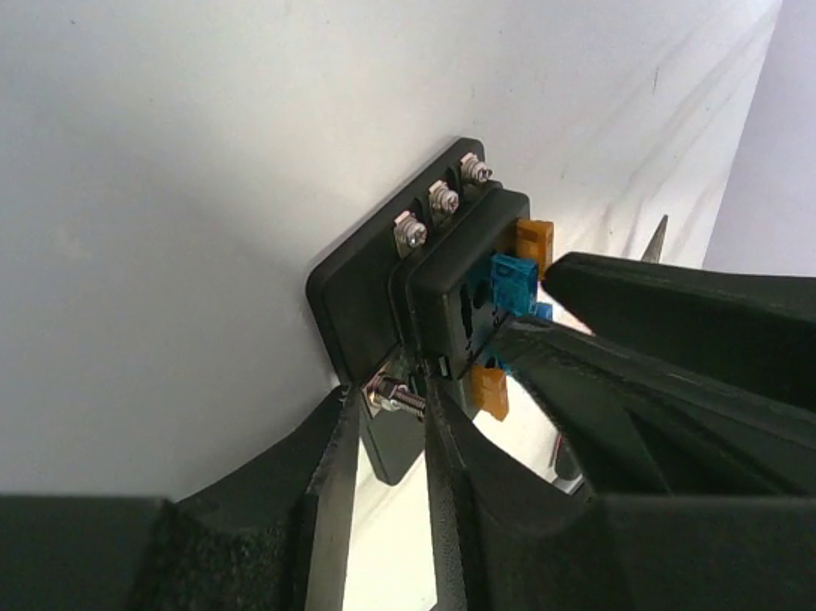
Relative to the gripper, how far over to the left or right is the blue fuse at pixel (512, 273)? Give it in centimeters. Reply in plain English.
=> I need to move sideways to line up with the blue fuse at pixel (512, 273), and the move is 3.8 centimetres right.
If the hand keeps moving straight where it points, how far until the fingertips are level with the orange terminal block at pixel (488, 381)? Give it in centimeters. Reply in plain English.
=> Depth-wise, along the approach, the orange terminal block at pixel (488, 381) lies in front of the fingers by 1.0 centimetres.
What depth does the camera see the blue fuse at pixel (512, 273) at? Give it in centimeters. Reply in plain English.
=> The distance from the camera to the blue fuse at pixel (512, 273) is 15.1 centimetres.
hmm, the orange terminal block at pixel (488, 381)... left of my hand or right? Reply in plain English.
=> Relative to the end effector, the orange terminal block at pixel (488, 381) falls on the right.
